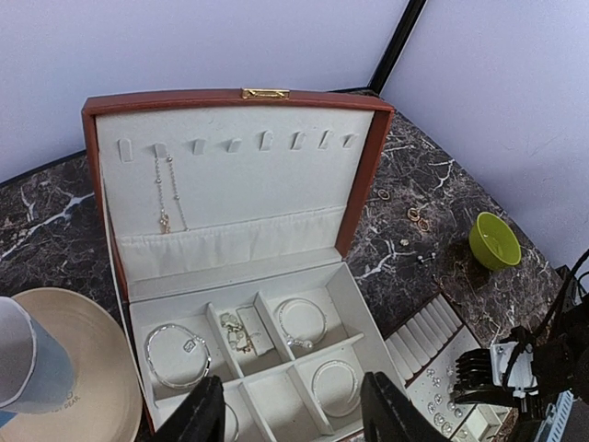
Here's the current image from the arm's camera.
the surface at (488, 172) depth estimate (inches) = 27.3
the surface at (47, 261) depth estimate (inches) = 11.7
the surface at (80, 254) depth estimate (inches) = 12.5
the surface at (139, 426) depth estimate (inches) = 9.0
